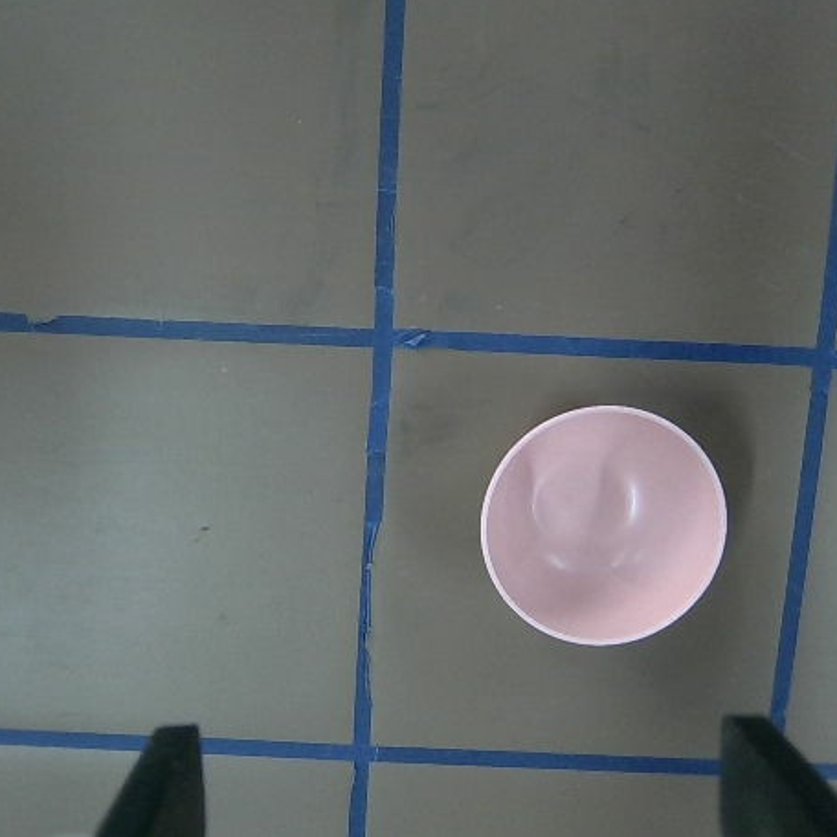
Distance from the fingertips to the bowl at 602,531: 315 mm.
